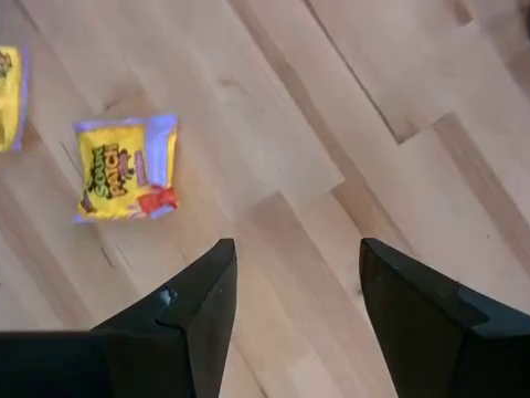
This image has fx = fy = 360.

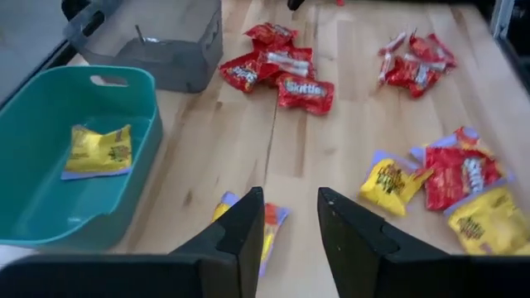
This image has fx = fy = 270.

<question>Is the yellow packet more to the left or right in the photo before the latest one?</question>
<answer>left</answer>
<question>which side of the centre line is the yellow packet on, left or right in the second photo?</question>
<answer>right</answer>
